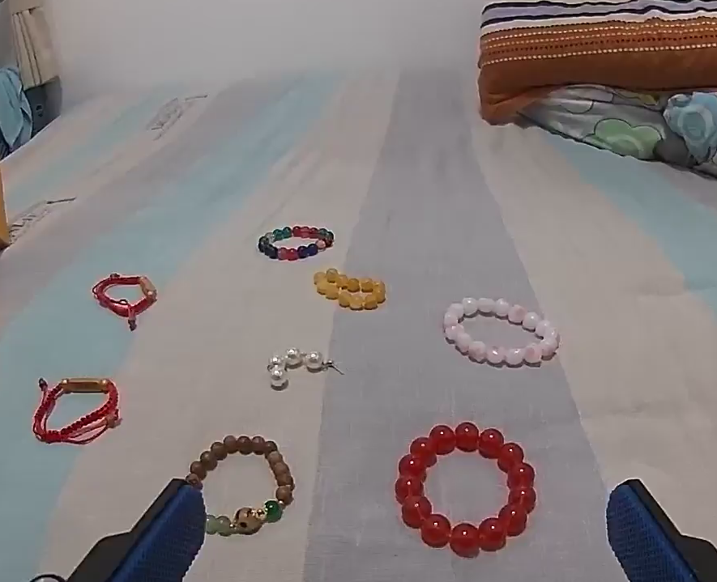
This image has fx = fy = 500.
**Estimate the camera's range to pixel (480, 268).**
From where the picture was taken, pixel (480, 268) is about 399 millimeters away.

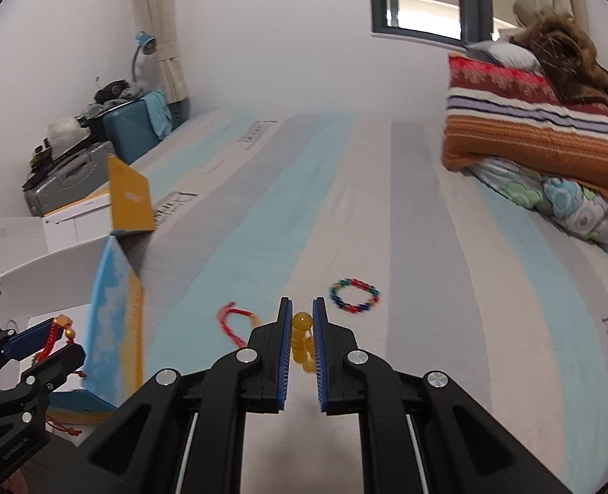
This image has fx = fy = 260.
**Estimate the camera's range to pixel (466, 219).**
From where the picture was taken, pixel (466, 219) is about 504 millimeters away.

